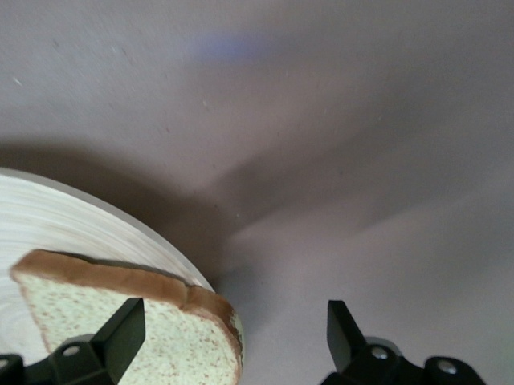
Find how much the bread is above or below the end effector axis, per the wrist camera. (Unit: meters) A rough figure will do.
0.04 m down
is the gripper right of the plate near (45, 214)
Reply YES or NO.
YES
Give me the range from the camera to the bread. (Unit: meters) A rough figure will do.
about 0.19 m
Where does the bread sit, left or right, with respect to the gripper?
left
Which vertical adjustment, up or down in the camera picture, aims the jaws straight at the plate?
up
